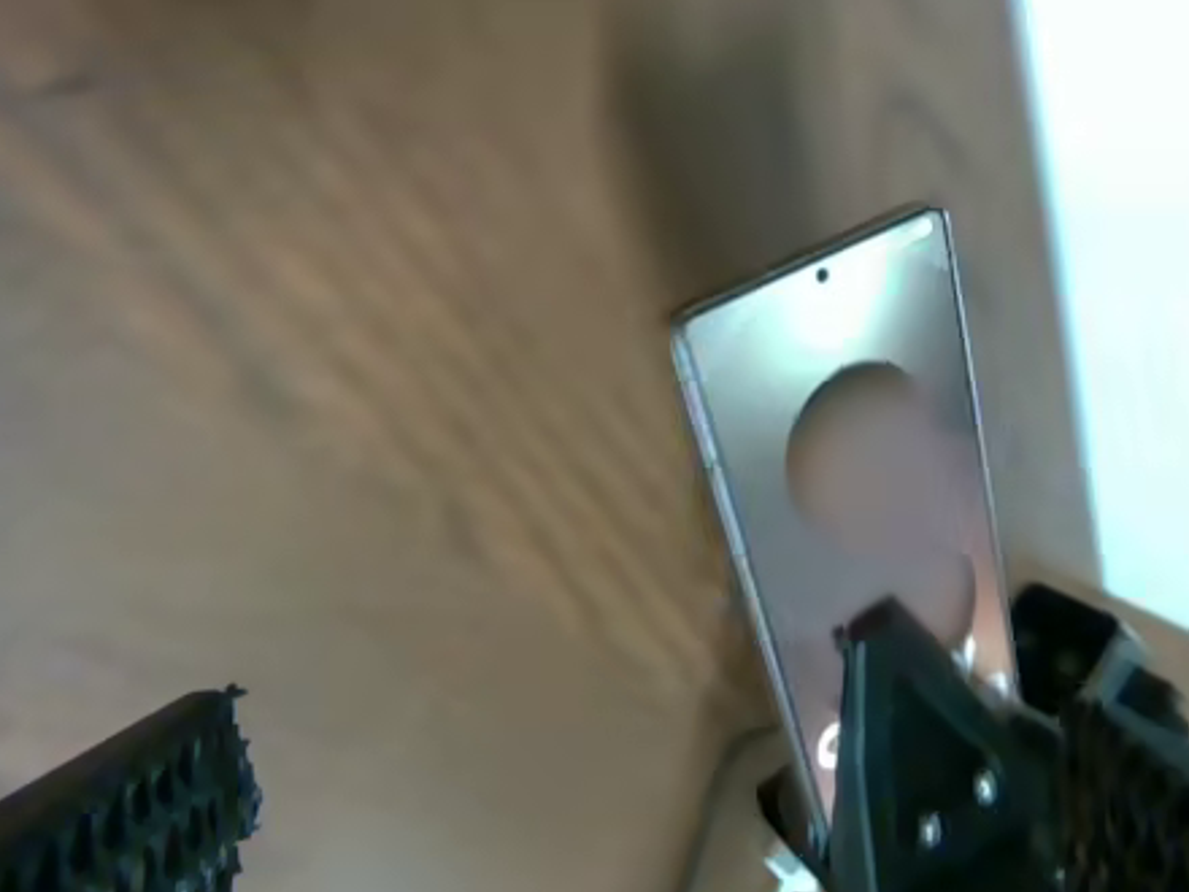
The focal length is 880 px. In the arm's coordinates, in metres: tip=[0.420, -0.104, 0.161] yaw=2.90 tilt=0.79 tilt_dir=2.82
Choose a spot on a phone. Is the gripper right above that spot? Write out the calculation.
Phone: at (822, 355)
Spot straight below the gripper: (136, 315)
Error right in the image ≈ 0.106 m
Error up in the image ≈ -0.005 m
Image right, in the arm's axes = (cos(yaw), sin(yaw)) = (cos(2.90), sin(2.90)) = (-0.971, 0.239)
Image up, in the arm's axes = (-sin(yaw), cos(yaw)) = (-0.239, -0.971)
Move = error right × image right + error up × image up = 0.106 × (-0.971, 0.239) + (-0.005) × (-0.239, -0.971) = (-0.102, 0.030) m
New position = tip + move = (0.420, -0.104) + (-0.102, 0.030) = (0.318, -0.074) m
Length of the move = √((-0.102)² + 0.030²) = 0.106 m
Lined up (within 0.02 m)? 0.106 ≥ 0.02, so no
